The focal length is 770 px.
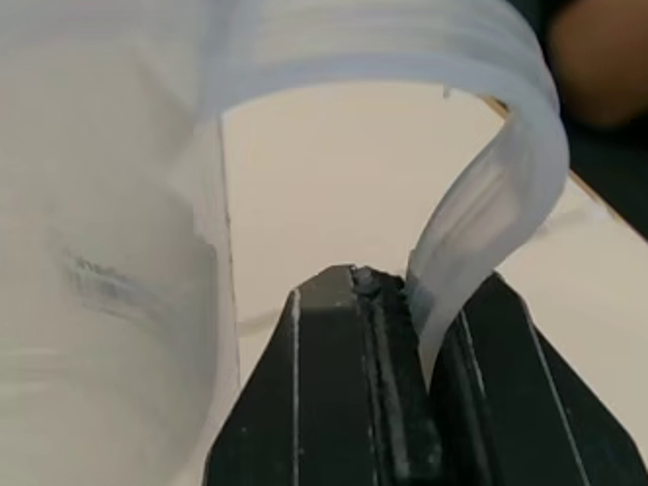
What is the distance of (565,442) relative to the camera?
2.39 inches

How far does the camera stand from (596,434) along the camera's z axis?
0.062 meters

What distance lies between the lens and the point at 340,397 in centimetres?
6.3

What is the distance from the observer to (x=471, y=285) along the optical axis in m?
0.072

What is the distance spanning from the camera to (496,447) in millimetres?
60

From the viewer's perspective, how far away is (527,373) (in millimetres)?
65

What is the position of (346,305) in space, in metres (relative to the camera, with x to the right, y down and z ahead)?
(0.002, 0.006, 0.072)

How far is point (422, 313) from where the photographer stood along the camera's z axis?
0.072 m

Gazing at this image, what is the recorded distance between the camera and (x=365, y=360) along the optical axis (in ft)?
0.216

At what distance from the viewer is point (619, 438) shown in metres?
0.062
